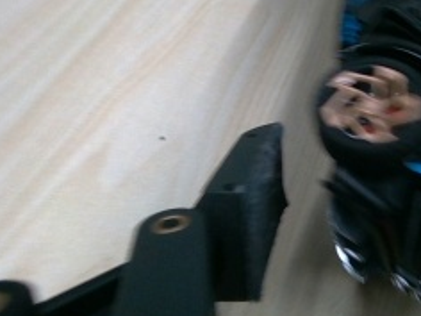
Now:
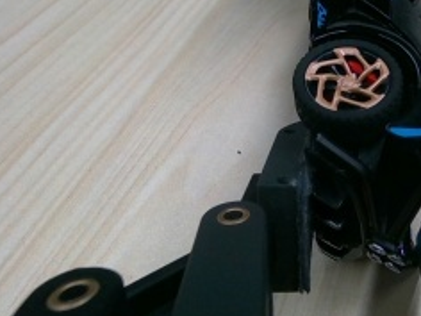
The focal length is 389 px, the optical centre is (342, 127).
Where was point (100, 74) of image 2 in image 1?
[10, 47]
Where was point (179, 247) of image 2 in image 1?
[91, 240]
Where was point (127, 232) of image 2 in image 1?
[31, 224]
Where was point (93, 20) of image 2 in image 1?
out of view
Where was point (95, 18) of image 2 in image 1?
out of view
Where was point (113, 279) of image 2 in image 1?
on the gripper
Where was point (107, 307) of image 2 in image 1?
on the gripper
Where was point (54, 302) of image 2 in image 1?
on the gripper
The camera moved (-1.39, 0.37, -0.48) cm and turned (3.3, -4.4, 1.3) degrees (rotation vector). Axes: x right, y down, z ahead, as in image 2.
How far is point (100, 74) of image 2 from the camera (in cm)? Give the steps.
Match in image 1: (10, 47)
Lens distortion: too large to triangulate
Estimated depth ≈ 16.4 cm
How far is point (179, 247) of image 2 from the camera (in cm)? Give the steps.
Match in image 1: (91, 240)
Lens distortion: small
Without the rotation = (91, 240) rotated by (-3.3, 4.4, -1.3) degrees = (130, 264)
Disparity in x = 130 − 179 = -49 px
Pixels from centre = 130 − 342 = -212 px
Depth = (focal length × move right − pixels from centre × move ahead) ÷ disparity = (389 × (-1.39) − (-212) × (-0.48)) ÷ (-49) = (-540.71 − 101.76) ÷ (-49) = -642.47 ÷ (-49) = 13.1 cm
